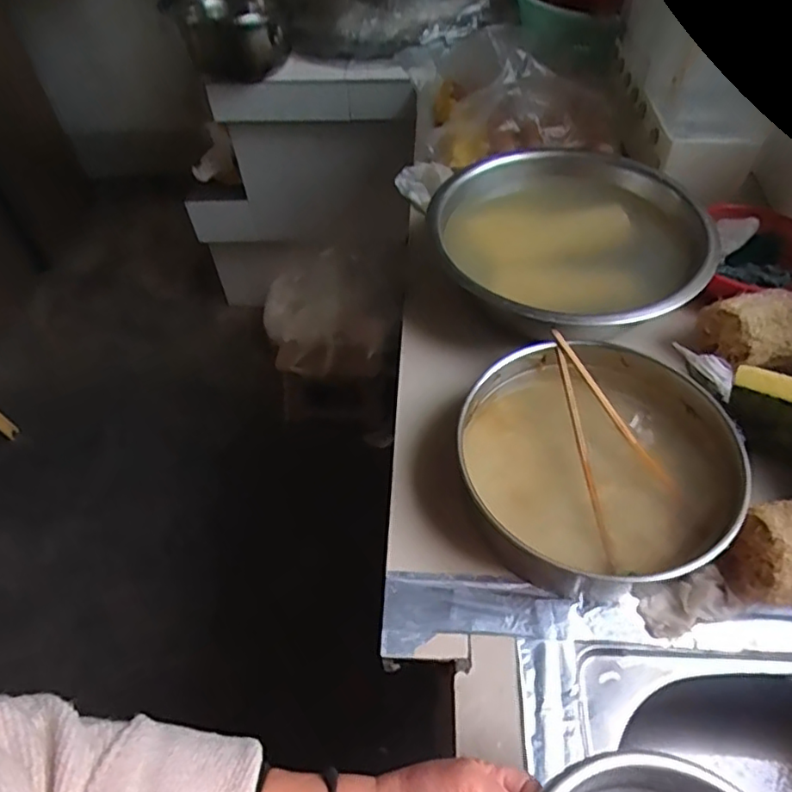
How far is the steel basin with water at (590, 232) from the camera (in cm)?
77.8
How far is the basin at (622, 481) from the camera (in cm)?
59.8
